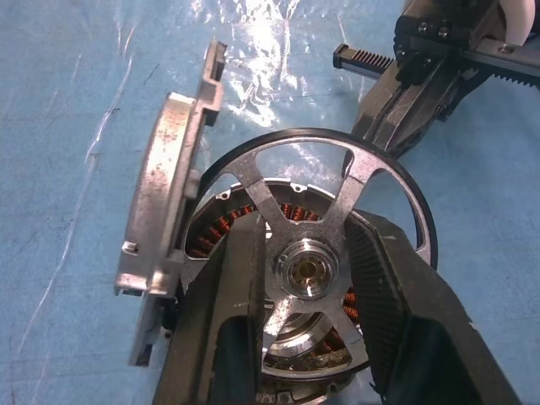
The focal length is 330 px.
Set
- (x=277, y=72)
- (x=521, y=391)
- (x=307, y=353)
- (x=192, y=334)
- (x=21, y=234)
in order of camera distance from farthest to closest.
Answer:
(x=277, y=72) → (x=21, y=234) → (x=521, y=391) → (x=307, y=353) → (x=192, y=334)

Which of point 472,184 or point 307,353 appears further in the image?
point 472,184

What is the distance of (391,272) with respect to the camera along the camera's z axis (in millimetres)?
66

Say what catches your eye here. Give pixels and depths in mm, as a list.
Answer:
- spoked rotor (307, 269): 96 mm
- lid (170, 193): 74 mm

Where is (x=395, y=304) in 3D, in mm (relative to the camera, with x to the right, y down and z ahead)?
(23, 19, 62)

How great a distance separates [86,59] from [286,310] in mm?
246

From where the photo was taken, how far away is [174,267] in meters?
0.074

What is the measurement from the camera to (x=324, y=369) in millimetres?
105

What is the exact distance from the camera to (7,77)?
0.234 meters

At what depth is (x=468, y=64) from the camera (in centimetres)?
15.4

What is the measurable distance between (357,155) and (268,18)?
0.222 meters

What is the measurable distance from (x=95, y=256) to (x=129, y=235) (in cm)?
11.3

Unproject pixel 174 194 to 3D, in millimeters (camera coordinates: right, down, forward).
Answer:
(-22, -2, 75)

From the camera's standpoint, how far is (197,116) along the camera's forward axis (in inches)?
3.19

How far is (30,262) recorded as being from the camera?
0.166m

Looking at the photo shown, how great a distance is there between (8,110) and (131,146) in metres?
0.095

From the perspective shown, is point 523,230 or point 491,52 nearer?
point 491,52

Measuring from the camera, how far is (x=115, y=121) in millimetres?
212
